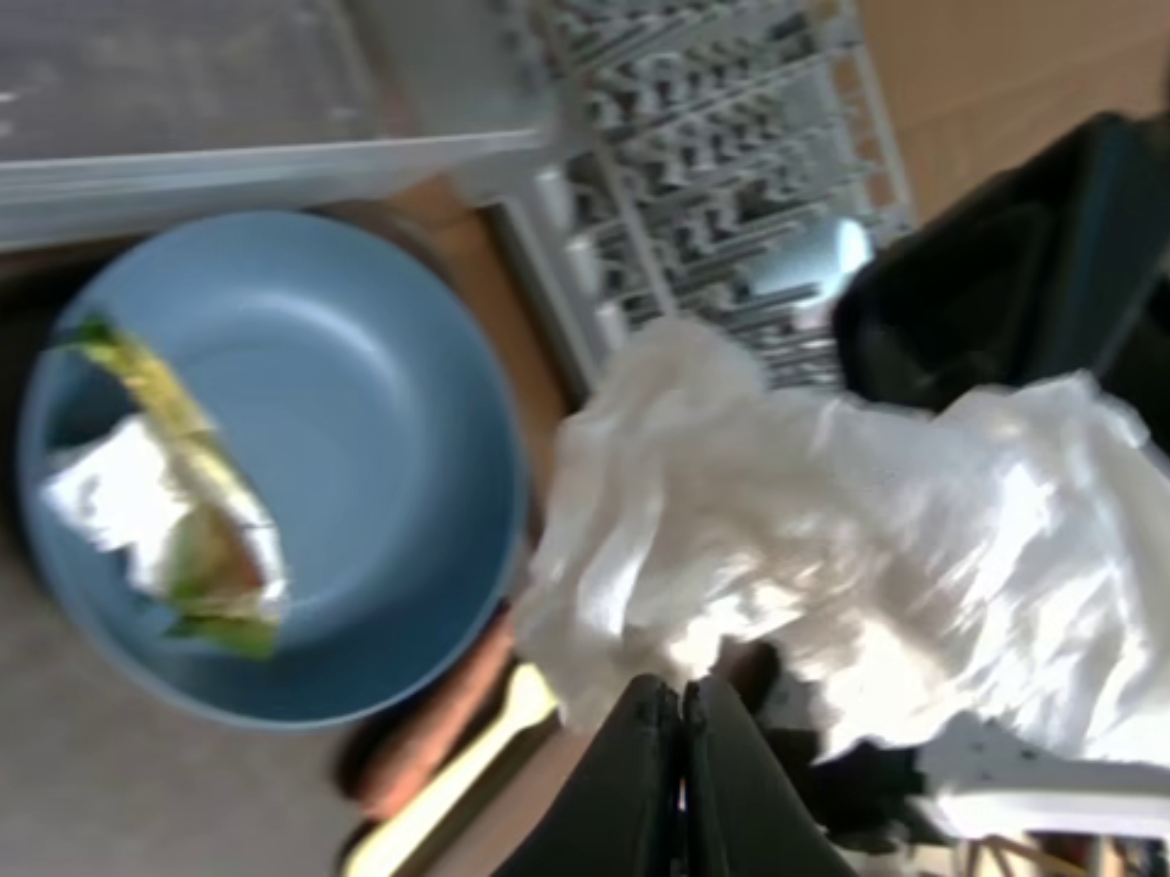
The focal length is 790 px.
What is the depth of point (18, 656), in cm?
26.2
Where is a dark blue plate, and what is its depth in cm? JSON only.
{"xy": [320, 342], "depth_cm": 36.0}
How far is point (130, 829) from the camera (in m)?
0.28
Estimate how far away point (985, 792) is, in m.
0.43
